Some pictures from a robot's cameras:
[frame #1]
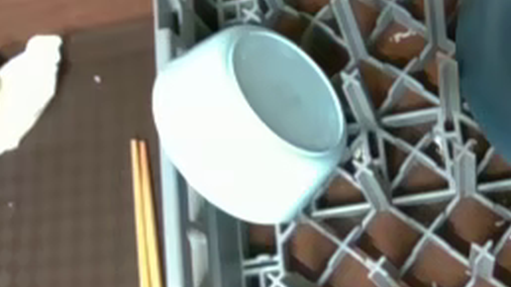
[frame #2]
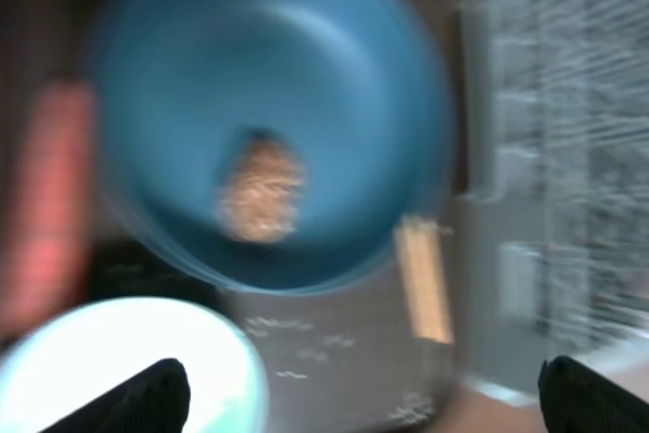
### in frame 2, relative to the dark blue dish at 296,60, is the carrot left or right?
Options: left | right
left

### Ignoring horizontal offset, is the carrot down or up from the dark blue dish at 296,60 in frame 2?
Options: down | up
down

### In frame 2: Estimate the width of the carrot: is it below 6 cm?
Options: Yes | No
Yes

